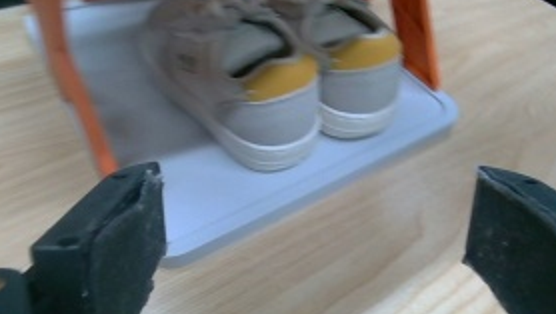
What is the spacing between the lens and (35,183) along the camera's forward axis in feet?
0.830

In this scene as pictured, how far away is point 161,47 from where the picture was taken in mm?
282

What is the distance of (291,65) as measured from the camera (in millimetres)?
236

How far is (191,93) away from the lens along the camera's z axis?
0.266 metres

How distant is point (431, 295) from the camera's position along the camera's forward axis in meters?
0.229

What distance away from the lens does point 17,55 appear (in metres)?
0.327

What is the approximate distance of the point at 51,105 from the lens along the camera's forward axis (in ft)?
0.971

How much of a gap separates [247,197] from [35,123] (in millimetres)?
153

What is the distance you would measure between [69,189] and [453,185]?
0.237 m

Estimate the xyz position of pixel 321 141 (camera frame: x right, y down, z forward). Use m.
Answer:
(0.028, -0.010, 0.286)

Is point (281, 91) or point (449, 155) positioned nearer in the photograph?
point (281, 91)

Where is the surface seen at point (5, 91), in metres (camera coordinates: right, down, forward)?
(-0.191, -0.046, 0.301)

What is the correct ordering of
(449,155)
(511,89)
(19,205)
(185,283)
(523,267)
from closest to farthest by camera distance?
(523,267) < (185,283) < (19,205) < (449,155) < (511,89)

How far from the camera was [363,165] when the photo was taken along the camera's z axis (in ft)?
0.894

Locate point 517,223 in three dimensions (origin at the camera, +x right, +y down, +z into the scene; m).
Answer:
(0.045, 0.012, 0.082)

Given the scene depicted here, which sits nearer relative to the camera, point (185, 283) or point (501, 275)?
point (501, 275)

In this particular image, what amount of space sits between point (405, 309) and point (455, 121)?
14.8 centimetres

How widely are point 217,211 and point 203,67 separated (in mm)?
82

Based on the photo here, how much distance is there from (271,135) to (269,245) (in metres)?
0.061

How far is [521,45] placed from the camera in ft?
1.318

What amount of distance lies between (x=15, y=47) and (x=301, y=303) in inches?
11.48

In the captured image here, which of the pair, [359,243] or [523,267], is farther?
[359,243]

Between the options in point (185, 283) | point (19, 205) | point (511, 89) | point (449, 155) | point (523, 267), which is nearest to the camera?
point (523, 267)
